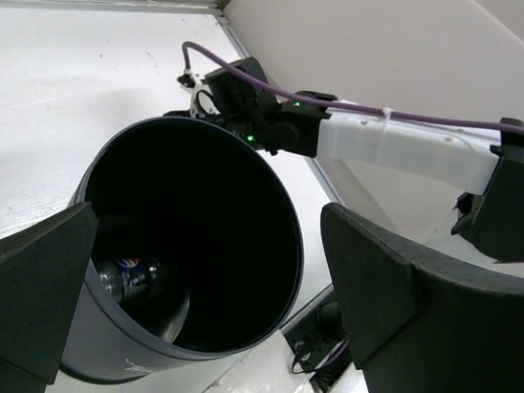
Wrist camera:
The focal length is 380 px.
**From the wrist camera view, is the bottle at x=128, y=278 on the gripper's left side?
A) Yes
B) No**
A

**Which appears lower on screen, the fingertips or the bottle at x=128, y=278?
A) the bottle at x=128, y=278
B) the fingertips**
A

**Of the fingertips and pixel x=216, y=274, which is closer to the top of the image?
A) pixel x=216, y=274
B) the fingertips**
B

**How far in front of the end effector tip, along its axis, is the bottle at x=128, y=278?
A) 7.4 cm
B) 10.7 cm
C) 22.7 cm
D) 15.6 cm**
B

